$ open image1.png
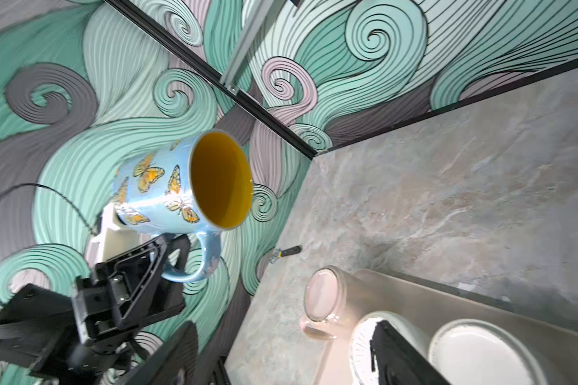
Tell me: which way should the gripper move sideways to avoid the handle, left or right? right
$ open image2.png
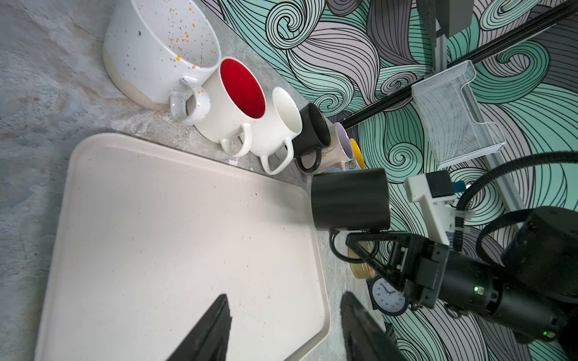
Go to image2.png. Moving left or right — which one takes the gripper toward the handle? left
